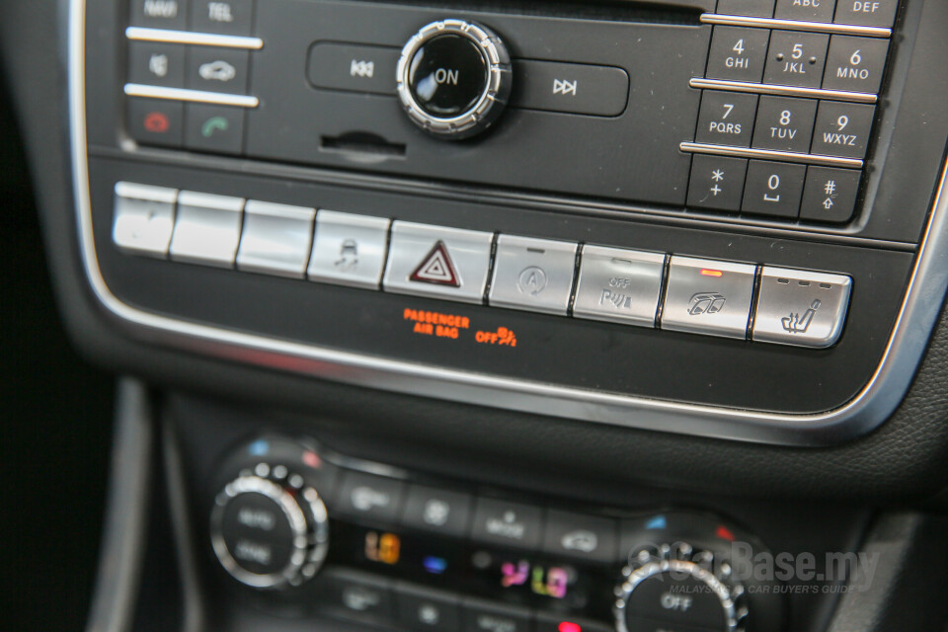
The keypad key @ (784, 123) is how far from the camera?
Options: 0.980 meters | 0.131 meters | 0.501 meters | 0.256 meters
0.256 meters
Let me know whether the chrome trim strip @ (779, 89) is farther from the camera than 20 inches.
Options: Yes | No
No
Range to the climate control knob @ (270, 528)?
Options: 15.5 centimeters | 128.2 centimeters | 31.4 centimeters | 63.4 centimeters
31.4 centimeters
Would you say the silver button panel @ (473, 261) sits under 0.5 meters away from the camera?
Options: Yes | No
Yes
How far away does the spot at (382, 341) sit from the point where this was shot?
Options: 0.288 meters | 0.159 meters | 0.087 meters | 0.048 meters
0.288 meters
